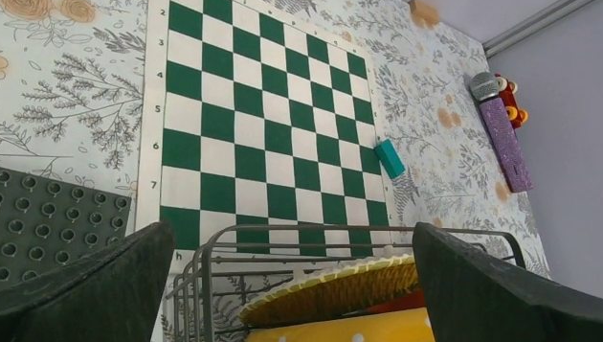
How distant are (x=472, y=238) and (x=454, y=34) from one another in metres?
0.444

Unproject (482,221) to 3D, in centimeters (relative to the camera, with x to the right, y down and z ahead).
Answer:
(30.0, 8.4, 68.1)

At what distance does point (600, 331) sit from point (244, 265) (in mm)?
345

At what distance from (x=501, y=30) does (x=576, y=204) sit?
398mm

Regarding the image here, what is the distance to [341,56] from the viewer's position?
58.3 centimetres

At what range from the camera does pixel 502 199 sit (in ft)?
2.454

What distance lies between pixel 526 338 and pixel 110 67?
0.378 m

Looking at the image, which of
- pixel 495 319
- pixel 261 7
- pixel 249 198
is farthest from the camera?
pixel 261 7

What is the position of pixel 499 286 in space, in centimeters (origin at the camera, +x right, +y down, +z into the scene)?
(4.1, 2.4, 8.6)

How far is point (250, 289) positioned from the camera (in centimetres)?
37.7

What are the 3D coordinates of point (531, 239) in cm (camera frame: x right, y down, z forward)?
(43.4, 12.8, 77.4)

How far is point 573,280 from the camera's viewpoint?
2.524 feet

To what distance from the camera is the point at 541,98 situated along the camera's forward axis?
33.56 inches

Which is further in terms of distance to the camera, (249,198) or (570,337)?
(249,198)

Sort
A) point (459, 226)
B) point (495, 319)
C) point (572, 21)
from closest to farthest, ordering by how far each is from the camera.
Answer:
point (495, 319)
point (459, 226)
point (572, 21)

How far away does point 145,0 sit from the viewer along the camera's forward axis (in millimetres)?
409

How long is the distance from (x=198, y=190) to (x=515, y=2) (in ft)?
2.480

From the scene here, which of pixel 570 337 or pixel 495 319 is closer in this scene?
pixel 570 337

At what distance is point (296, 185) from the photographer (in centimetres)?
45.3

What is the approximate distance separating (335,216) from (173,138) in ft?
0.661

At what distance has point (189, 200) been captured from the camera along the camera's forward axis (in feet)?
1.206

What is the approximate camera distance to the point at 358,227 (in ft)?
1.588
